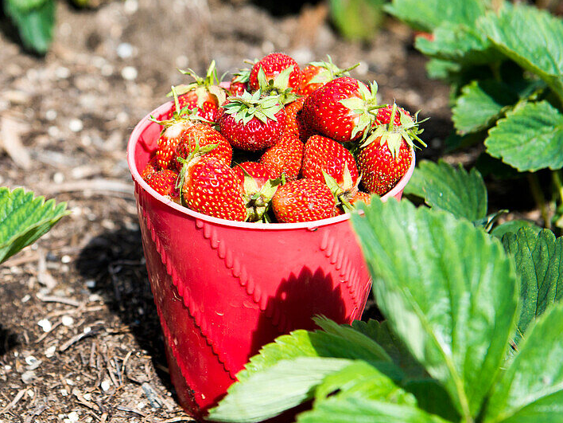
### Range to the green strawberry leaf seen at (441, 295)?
approx. 0.412 meters

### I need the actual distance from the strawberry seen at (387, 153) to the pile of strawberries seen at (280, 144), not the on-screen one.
approx. 0.053 meters

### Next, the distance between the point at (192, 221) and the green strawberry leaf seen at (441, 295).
approx. 0.120 meters

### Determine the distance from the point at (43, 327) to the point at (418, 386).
approx. 0.266 meters

